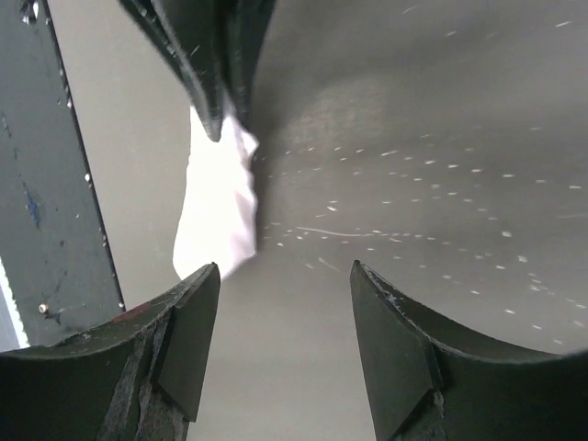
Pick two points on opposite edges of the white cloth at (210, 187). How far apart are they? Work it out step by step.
Physical size ≈ 3.8 cm
Edge pixels: (186, 187), (251, 189)
Size in pixels = √((251 − 186)² + (189 − 187)²) = 65 px
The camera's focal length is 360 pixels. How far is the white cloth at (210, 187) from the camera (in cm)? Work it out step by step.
Distance = focal length × physical size / size in pixels = 360 × 3.8 / 65 = 21.0 cm
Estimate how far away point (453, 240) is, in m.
0.199
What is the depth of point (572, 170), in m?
0.175
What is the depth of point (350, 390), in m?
0.239
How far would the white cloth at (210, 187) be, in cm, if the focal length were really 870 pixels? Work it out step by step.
Distance = focal length × physical size / size in pixels = 870 × 3.8 / 65 = 50.9 cm
